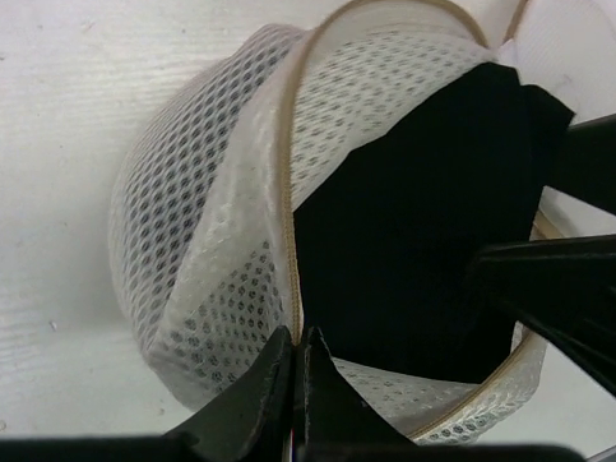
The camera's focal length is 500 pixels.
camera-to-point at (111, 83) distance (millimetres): 212
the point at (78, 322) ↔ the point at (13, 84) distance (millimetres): 99
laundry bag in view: yes
